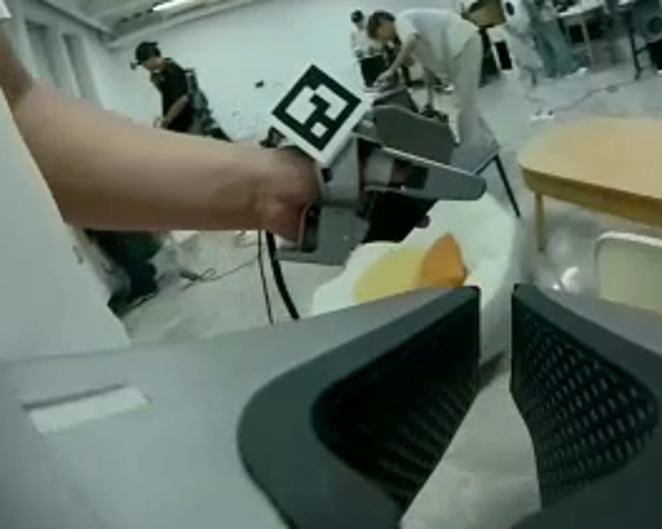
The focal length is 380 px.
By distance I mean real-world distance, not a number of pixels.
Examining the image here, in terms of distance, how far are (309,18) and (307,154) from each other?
220.71 inches

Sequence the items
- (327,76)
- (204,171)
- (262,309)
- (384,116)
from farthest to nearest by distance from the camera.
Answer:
(262,309) → (384,116) → (204,171) → (327,76)

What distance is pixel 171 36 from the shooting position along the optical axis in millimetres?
5148

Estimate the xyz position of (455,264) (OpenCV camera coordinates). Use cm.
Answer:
(40.0, 1.4, 126.9)

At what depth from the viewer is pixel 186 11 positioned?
16.341 ft

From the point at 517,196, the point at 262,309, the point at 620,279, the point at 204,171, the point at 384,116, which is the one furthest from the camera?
the point at 262,309

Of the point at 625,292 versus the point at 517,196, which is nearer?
the point at 625,292

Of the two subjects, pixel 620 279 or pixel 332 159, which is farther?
pixel 620 279

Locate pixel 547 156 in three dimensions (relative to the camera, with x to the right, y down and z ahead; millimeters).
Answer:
(788, -363, 1226)

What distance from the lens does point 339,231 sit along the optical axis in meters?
0.332

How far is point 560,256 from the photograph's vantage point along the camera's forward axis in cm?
142.5

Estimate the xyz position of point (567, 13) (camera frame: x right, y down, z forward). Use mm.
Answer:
(2515, -2704, 3007)

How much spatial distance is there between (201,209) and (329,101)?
0.140 m

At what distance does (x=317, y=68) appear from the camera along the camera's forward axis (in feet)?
0.951

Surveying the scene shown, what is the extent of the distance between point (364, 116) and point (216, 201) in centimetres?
14.1

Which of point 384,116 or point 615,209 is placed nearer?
point 615,209

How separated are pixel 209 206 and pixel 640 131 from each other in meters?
1.412

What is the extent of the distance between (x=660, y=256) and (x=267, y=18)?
18.957 ft

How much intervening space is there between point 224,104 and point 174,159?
18.935 feet

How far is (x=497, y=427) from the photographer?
1099mm

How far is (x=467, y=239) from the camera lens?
1.306 metres

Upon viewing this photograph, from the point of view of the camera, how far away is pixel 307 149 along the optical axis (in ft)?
0.973

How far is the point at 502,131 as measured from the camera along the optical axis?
2884 millimetres
